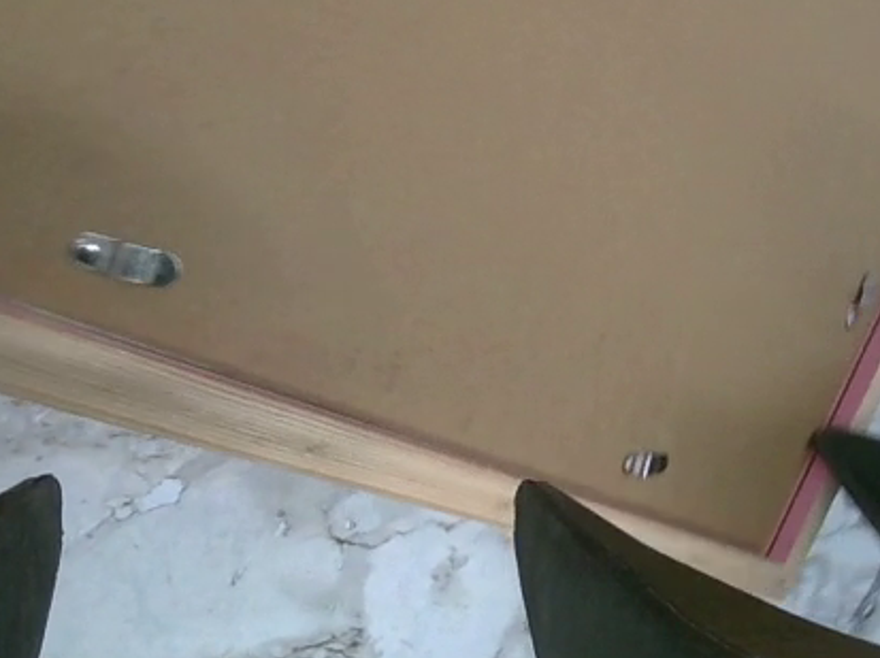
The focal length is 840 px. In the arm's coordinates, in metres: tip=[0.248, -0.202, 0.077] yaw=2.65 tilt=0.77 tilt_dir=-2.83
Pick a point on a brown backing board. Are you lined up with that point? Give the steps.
Brown backing board: pixel (527, 169)
Going straight down, the gripper lands at: (179, 421)
Offset right in the image: about 0.107 m
Offset up in the image: about 0.048 m
Image right, in the arm's axes = (cos(yaw), sin(yaw)) = (cos(2.65), sin(2.65)) = (-0.882, 0.472)
Image up, in the arm's axes = (-sin(yaw), cos(yaw)) = (-0.472, -0.882)
Move = offset right * image right + offset up * image up = 0.107 * (-0.882, 0.472) + 0.048 * (-0.472, -0.882) = (-0.117, 0.008) m
New position = tip + move = (0.248, -0.202) + (-0.117, 0.008) = (0.131, -0.194) m
Length of the move = sqrt((-0.117)^2 + 0.008^2) = 0.117 m
Lined up (within 0.02 m)? 0.117 >= 0.02, so no
